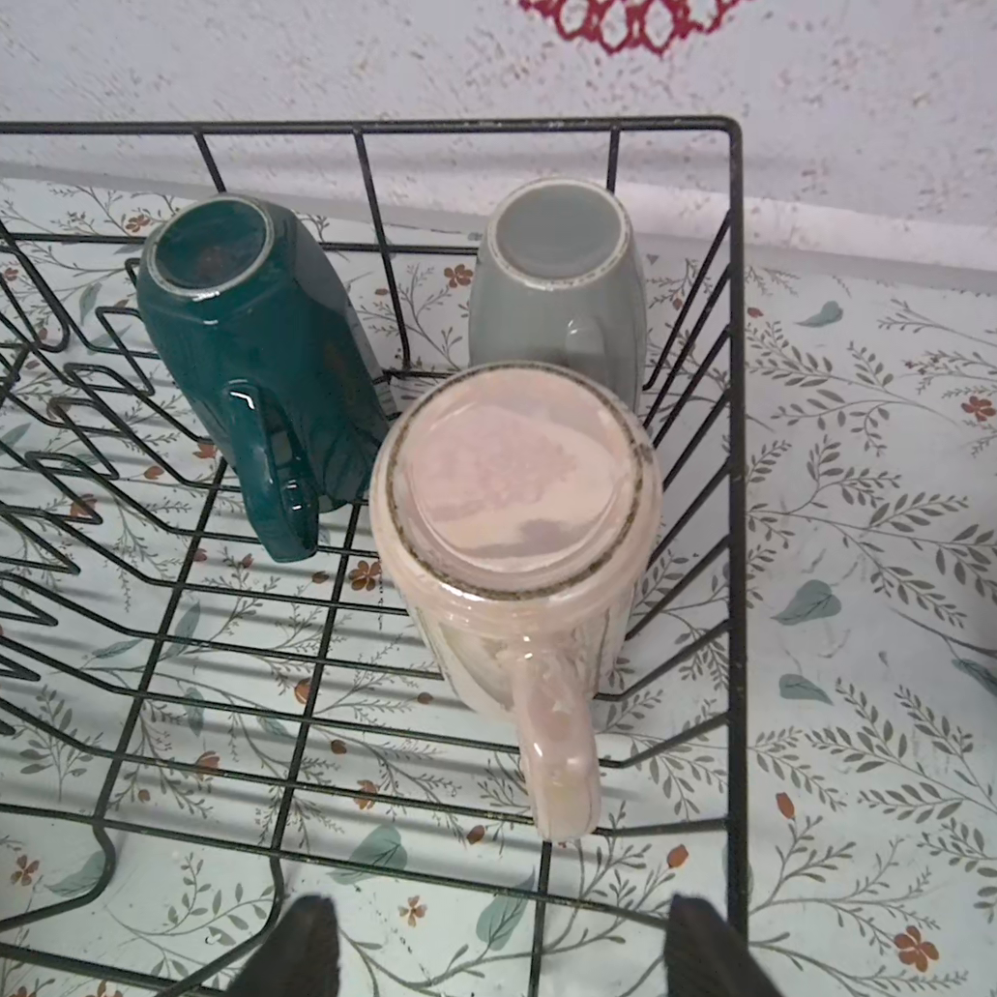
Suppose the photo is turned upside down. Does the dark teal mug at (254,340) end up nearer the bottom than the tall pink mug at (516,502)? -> yes
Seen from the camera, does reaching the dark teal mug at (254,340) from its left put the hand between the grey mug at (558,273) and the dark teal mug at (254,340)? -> no
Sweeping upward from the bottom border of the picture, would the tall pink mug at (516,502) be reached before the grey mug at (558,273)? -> yes
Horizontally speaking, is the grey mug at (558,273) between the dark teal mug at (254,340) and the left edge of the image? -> no
